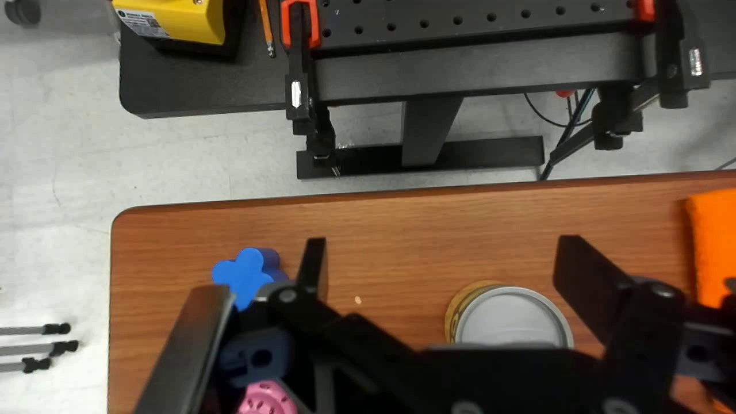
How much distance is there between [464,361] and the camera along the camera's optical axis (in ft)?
0.298

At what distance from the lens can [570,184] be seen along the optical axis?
0.316m

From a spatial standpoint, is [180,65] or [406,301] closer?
[406,301]

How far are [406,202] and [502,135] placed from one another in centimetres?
81.9

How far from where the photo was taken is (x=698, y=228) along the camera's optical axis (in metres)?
0.299

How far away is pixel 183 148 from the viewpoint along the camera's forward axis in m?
1.098

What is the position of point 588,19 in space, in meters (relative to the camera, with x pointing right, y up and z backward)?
(0.166, 0.144, -0.321)

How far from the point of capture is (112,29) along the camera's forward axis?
44.48 inches

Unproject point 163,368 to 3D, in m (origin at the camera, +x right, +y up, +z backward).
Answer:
(-0.043, -0.033, -0.087)

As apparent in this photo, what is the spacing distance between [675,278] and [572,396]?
0.284 m

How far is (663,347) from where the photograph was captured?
3.50 inches

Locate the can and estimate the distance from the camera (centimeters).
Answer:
(508, 316), 26.8 centimeters

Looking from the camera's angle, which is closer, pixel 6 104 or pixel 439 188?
pixel 439 188

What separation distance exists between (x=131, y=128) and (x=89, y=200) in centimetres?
21.5

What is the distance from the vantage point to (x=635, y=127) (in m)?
0.356

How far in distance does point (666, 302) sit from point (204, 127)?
3.736 feet

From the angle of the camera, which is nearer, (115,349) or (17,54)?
(115,349)

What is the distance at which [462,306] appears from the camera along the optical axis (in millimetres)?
283
